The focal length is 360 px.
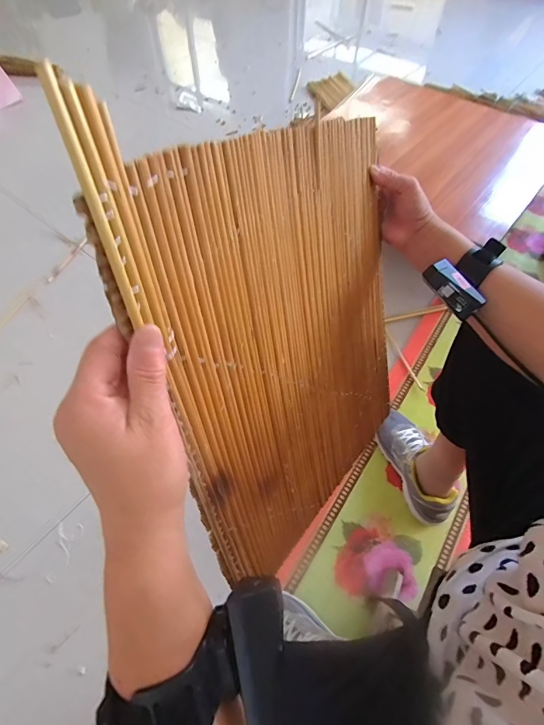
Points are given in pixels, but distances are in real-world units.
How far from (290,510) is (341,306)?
0.836 ft

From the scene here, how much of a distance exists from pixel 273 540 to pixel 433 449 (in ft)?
1.221

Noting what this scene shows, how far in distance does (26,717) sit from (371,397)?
0.795 metres

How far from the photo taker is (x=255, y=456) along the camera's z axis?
360 millimetres

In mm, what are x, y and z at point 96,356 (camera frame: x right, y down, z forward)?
(-99, -3, 205)

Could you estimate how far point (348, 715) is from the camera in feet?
1.190

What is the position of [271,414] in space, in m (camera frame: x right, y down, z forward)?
(-0.001, 0.053, 0.365)

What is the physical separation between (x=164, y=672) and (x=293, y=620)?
0.506 meters

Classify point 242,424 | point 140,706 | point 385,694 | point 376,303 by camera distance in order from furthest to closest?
point 376,303 > point 385,694 > point 242,424 > point 140,706

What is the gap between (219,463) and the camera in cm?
31.4

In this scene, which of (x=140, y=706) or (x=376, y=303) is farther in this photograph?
(x=376, y=303)

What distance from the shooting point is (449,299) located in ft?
1.351

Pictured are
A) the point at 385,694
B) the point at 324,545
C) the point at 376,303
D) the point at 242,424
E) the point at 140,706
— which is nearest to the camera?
the point at 140,706

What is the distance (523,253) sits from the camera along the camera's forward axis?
1211 mm

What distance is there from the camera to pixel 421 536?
0.736 meters

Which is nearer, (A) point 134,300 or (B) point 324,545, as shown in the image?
(A) point 134,300

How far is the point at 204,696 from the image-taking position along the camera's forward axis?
7.85 inches

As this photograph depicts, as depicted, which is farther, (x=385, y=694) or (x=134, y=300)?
(x=385, y=694)

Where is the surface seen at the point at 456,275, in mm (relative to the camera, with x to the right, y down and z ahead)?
(206, -97, 409)

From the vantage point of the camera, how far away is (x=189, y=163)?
21.3cm

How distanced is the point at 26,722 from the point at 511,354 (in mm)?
942

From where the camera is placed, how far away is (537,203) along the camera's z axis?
4.576 feet

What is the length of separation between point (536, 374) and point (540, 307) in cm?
7.2
